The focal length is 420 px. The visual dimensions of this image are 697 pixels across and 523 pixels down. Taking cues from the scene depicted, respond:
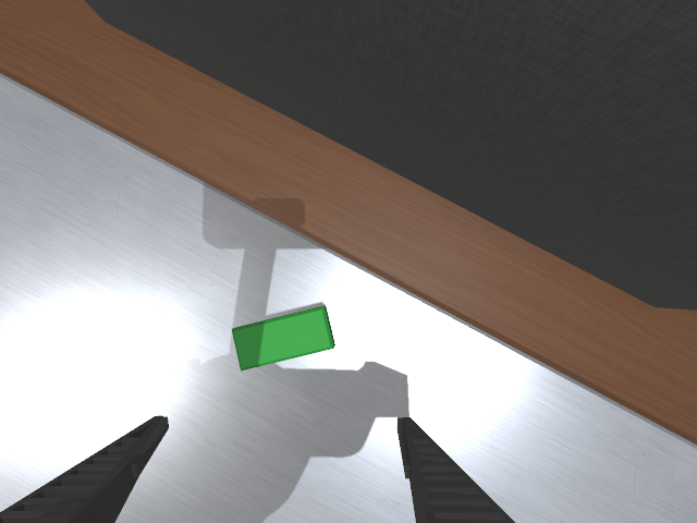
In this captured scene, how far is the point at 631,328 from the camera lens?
105.6cm

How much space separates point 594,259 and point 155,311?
38.59 inches

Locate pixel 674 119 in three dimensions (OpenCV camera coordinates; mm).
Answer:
(336, -146, 433)

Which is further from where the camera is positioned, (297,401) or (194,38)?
(194,38)

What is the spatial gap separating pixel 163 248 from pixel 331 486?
159 millimetres

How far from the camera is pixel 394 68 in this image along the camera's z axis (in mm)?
613

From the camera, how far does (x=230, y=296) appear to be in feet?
0.76

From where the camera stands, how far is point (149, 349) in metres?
0.23

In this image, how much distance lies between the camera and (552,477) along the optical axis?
22.3 cm

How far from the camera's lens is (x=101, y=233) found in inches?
9.30

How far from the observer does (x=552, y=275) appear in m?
1.07

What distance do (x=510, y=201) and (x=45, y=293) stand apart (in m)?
0.83

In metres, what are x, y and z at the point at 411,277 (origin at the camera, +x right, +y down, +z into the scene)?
(0.160, 0.040, 1.077)

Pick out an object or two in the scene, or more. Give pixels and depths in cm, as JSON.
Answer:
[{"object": "block", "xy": [283, 338], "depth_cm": 21.5}]

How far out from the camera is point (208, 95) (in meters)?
1.12

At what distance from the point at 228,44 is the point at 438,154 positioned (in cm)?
47.7

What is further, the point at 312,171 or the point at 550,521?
the point at 312,171

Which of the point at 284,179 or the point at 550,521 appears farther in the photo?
the point at 284,179
